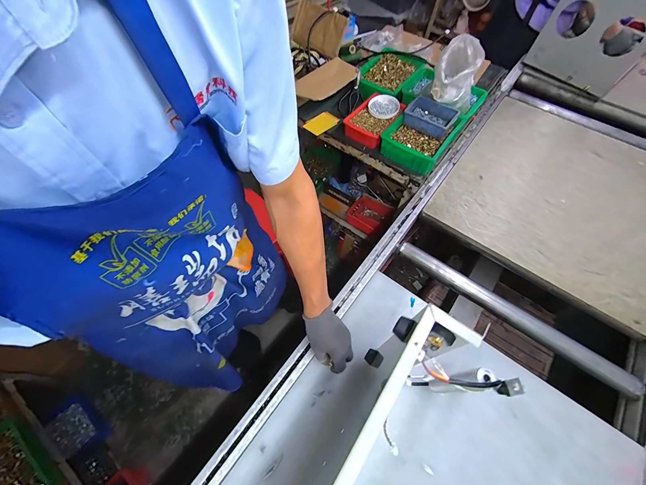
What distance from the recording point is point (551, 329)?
2.127 feet

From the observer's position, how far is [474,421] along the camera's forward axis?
0.550 metres

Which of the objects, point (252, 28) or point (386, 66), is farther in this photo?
point (386, 66)

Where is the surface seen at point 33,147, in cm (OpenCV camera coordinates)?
(-16.4, -5.4, 16.0)

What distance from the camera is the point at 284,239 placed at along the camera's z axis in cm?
44.6

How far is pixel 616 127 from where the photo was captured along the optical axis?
3.174ft

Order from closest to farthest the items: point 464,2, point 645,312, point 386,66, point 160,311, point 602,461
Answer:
point 160,311 < point 602,461 < point 645,312 < point 386,66 < point 464,2

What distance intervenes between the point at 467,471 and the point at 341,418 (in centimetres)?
24.2

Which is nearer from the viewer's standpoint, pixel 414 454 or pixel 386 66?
pixel 414 454

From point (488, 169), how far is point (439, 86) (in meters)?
0.291

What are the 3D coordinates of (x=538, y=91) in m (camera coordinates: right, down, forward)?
(0.889, -0.621, 1.161)

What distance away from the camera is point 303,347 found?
2.038ft

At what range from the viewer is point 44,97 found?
15.2cm

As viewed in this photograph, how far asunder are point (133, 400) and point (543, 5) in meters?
2.285

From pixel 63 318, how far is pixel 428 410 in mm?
599

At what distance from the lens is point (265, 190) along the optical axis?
0.401 meters

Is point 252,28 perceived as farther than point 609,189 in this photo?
No

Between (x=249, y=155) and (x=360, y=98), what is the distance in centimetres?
80.2

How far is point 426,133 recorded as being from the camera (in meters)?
0.874

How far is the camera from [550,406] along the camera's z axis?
554 mm

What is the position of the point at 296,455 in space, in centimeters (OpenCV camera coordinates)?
(-4.9, 39.9, 52.8)

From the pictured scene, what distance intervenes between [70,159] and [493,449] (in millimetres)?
741

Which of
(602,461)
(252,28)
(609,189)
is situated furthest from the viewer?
(609,189)
